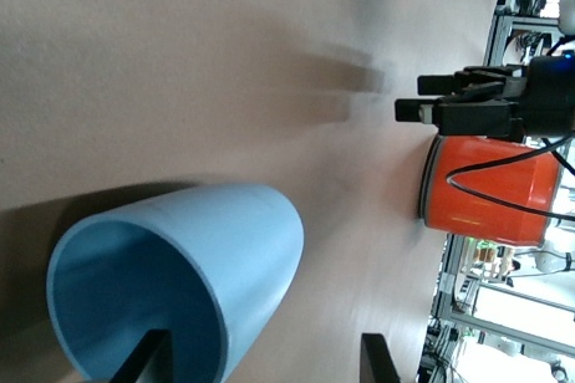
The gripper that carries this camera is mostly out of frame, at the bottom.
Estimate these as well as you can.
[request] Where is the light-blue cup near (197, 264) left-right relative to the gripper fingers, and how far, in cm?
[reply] left: 1.9
